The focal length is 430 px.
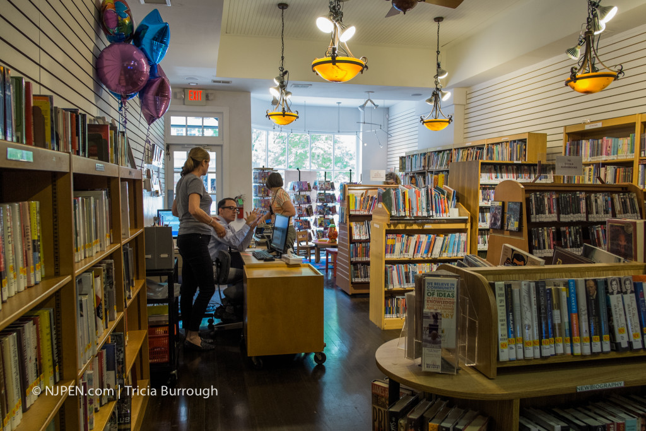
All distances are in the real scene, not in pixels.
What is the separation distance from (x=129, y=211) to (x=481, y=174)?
5.21 meters

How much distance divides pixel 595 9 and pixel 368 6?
144 inches

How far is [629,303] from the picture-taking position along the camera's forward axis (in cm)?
192

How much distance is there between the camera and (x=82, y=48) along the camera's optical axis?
3.00 metres

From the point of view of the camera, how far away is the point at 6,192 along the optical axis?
143cm

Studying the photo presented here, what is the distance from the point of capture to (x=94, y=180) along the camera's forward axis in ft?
7.40

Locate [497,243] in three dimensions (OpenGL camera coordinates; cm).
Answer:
(175, -28, -432)

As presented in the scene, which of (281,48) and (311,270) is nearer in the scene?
(311,270)

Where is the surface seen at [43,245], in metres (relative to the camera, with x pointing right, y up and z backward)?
(-0.93, -0.10, -1.43)

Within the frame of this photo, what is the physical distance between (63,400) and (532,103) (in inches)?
302

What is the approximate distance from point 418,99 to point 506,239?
687 centimetres

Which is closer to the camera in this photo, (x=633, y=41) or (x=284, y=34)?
(x=633, y=41)

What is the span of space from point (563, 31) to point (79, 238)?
6.49m

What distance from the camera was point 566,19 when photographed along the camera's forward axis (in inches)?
230

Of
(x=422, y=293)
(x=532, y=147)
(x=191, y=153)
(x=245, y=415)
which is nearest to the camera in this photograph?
(x=422, y=293)

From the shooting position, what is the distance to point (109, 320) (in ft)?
7.07

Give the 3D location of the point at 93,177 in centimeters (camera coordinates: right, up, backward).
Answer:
(-119, 20, -223)

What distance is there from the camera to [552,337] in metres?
1.86

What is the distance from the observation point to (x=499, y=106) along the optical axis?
316 inches

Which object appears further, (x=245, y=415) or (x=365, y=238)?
(x=365, y=238)

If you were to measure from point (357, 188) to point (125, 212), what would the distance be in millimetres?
4573

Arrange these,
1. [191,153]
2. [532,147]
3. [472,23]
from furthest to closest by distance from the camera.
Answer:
[472,23] → [532,147] → [191,153]

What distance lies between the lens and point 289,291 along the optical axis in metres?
3.68
